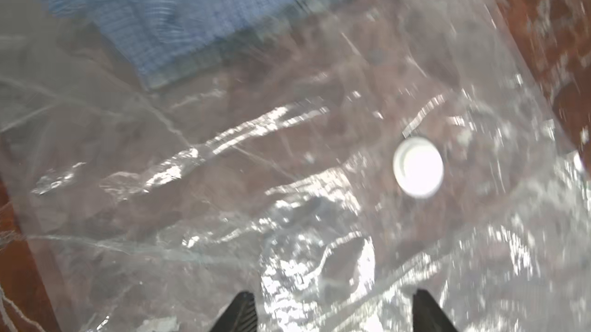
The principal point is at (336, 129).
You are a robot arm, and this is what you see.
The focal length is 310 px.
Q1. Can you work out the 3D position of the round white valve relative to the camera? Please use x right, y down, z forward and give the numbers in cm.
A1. (8.1, 4.9, 31.5)

